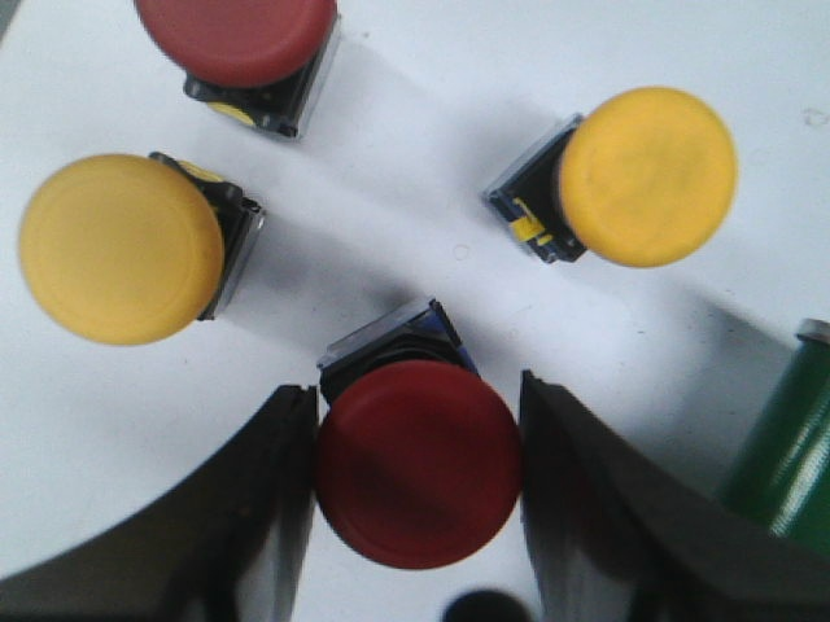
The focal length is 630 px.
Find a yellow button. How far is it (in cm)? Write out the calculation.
Position in the image: (122, 252)
Opposite edges: (121, 156), (121, 344)
Size in the image = 344 − 156 = 188 px
Physical size ≈ 3.7 cm
Distance = focal length × physical size / size in the image = 630 × 3.7 / 188 = 12.4 cm
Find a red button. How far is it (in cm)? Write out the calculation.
Position in the image: (419, 446)
Opposite edges: (418, 360), (418, 568)
Size in the image = 568 − 360 = 208 px
Physical size ≈ 3.7 cm
Distance = focal length × physical size / size in the image = 630 × 3.7 / 208 = 11.2 cm
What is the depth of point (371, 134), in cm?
20.3
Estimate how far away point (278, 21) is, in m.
0.124
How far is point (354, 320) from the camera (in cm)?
20.8
